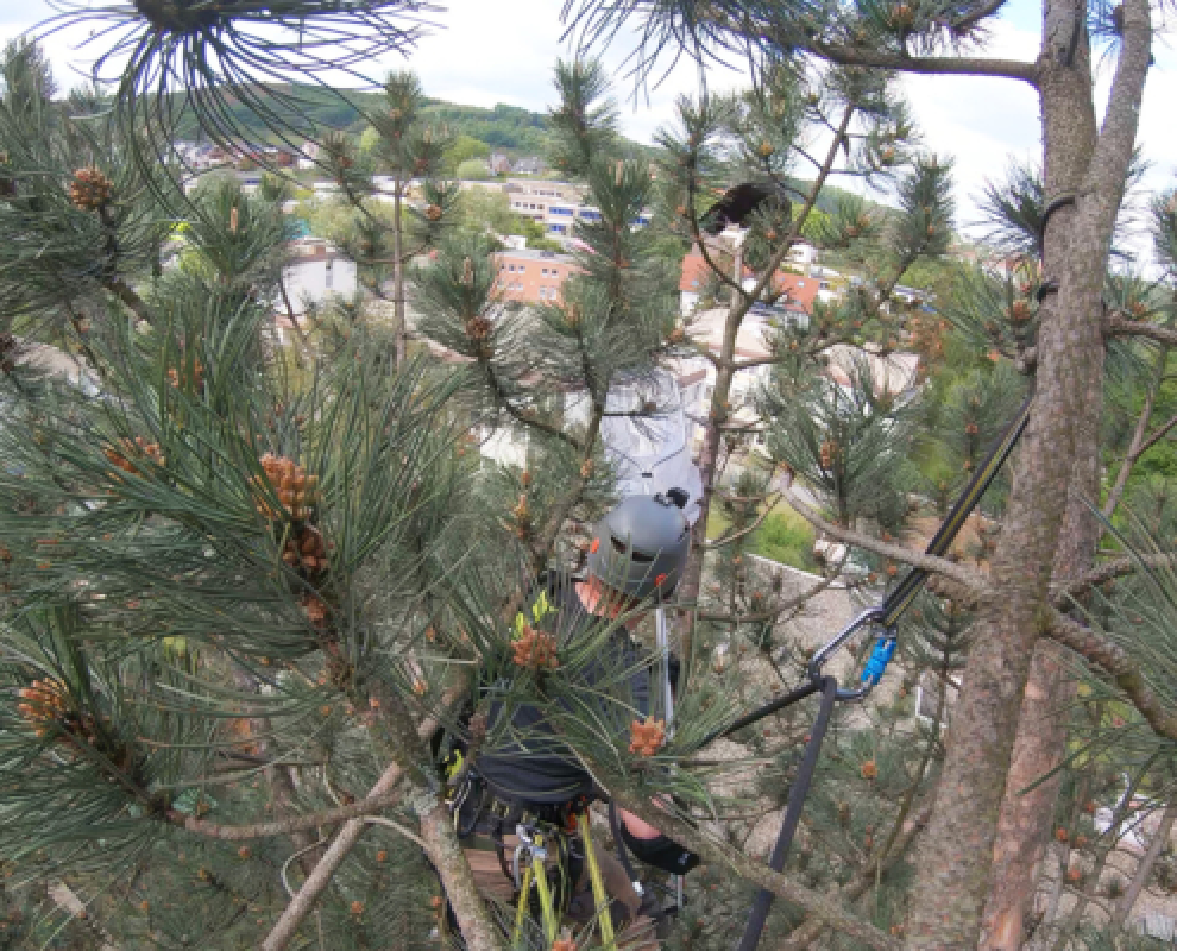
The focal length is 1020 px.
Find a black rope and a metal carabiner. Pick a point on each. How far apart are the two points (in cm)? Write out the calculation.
Black rope: at (957, 514), depth ≈ 132.1 cm
Metal carabiner: at (871, 666), depth ≈ 138.6 cm
Difference in the image plane ≈ 22.9 cm
Depth difference = 138.6 − 132.1 = 6.5 cm
Total distance = √(difference in the image plane² + depth difference²) = √(22.9² + 6.5²) = 23.8 cm
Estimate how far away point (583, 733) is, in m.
1.283
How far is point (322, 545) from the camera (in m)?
1.056
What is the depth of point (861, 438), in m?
1.980
